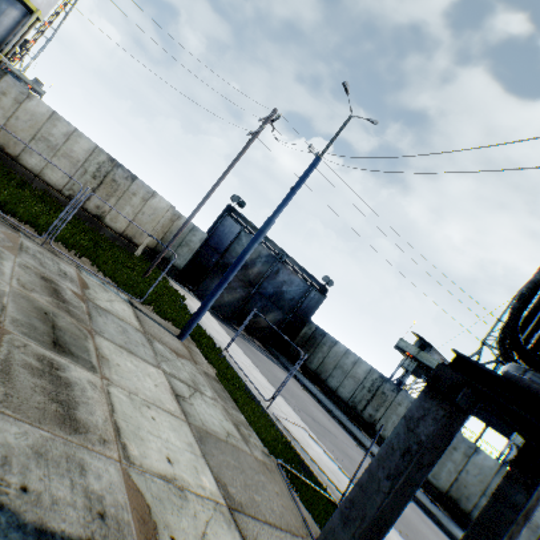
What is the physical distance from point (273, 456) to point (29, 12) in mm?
36353

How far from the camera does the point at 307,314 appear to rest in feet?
110

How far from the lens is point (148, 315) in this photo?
14.0 metres

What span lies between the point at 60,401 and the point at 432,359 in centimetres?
3469

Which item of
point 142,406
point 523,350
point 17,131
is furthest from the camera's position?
point 17,131

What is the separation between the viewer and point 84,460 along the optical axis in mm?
5307

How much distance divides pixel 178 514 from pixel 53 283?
250 inches

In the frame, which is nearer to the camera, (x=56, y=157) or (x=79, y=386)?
(x=79, y=386)

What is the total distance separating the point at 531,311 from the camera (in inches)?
185

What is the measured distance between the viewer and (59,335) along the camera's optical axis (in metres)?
7.72

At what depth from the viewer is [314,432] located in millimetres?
17988

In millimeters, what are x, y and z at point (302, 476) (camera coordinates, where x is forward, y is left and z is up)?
(11025, -681, -4878)

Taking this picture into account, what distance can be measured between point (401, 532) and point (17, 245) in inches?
547

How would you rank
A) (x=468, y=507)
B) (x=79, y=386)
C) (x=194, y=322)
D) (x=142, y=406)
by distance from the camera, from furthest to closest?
1. (x=468, y=507)
2. (x=194, y=322)
3. (x=142, y=406)
4. (x=79, y=386)

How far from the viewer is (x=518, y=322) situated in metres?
3.71

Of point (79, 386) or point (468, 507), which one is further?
point (468, 507)

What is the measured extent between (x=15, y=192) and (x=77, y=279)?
5.33 metres

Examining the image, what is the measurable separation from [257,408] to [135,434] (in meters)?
7.41

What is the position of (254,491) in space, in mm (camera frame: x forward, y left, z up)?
(8332, 353, -3988)

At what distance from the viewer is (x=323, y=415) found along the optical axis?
929 inches

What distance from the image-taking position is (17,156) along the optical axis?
1778cm

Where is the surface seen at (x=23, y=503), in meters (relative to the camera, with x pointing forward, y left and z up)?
(4.09, 2.37, -2.20)

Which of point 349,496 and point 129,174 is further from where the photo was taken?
point 129,174
